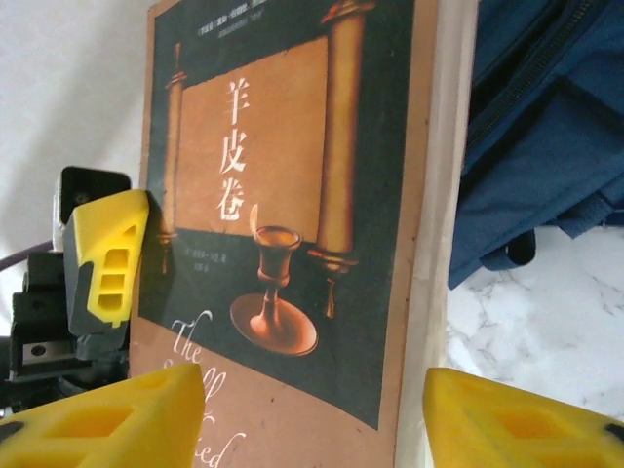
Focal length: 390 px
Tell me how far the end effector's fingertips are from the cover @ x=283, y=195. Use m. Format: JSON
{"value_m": 0.055}
